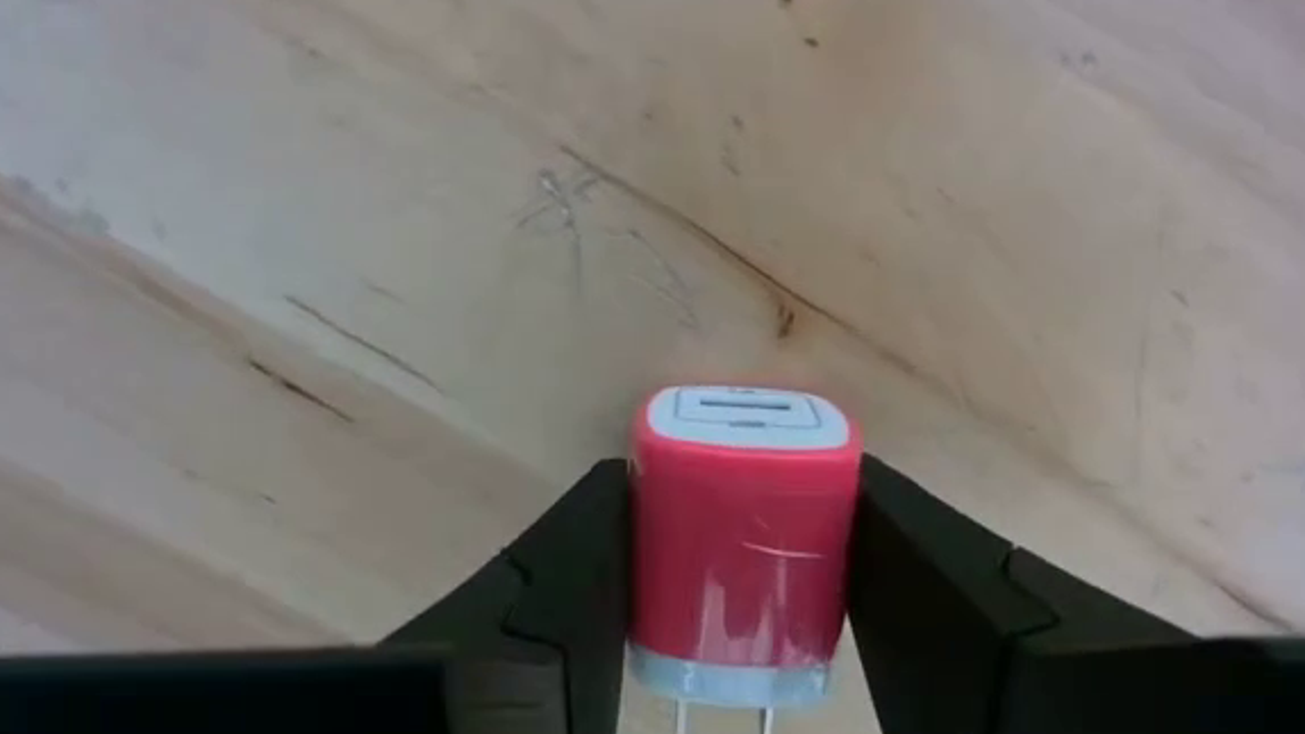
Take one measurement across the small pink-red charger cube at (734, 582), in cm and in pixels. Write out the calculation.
True span: about 4.2 cm
Edges: (723, 703), (752, 387)
Apparent span = sqrt((752 - 723)^2 + (703 - 387)^2) = 317 px
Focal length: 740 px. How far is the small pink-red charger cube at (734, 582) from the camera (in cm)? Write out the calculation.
Depth = focal length * true span / apparent span = 740 * 4.2 / 317 = 9.8 cm
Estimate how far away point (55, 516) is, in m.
0.13
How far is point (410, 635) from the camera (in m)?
0.06
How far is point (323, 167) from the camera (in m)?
0.11
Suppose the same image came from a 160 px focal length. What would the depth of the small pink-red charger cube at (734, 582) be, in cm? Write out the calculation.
Depth = focal length * true span / apparent span = 160 * 4.2 / 317 = 2.1 cm
